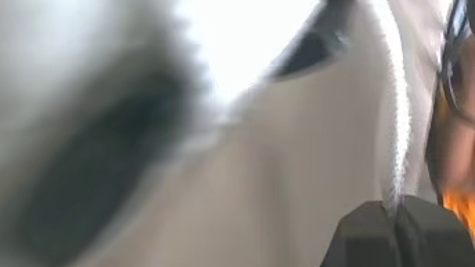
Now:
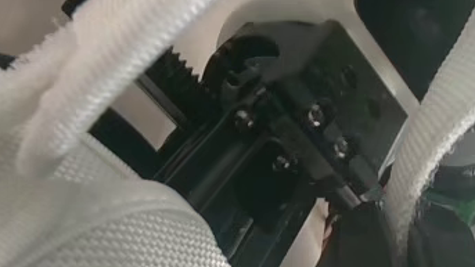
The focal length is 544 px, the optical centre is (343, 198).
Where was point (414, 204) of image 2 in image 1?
moved
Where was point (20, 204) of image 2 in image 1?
out of view
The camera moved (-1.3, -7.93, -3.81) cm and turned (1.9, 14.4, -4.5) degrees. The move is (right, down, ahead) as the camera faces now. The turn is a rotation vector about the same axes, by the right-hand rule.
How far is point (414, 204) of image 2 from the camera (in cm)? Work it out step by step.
In image 1: it moved, so can't triangulate
Depth ≈ 8.0 cm
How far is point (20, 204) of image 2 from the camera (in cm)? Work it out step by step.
In image 1: out of view, so can't triangulate
Depth ≈ 7.4 cm
